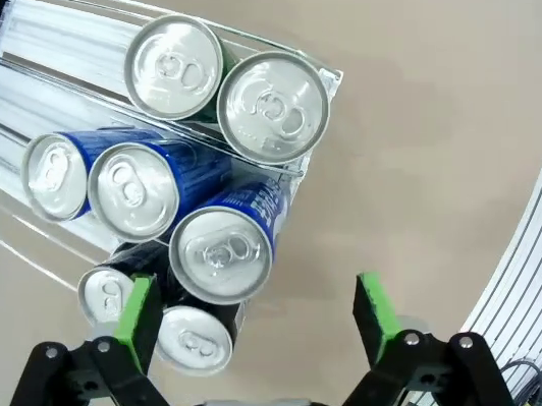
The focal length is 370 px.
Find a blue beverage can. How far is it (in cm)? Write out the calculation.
Pixel: (221, 247)
Edge pixels: (179, 223), (274, 250)
Size in the image = √((274 − 179)² + (250 − 223)²) = 99 px
Real size ≈ 4.8 cm
Distance from the camera = focal length × real size / size in the image = 370 × 4.8 / 99 = 17.9 cm
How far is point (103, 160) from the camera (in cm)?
18.0
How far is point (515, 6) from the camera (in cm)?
26.6
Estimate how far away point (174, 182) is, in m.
0.18
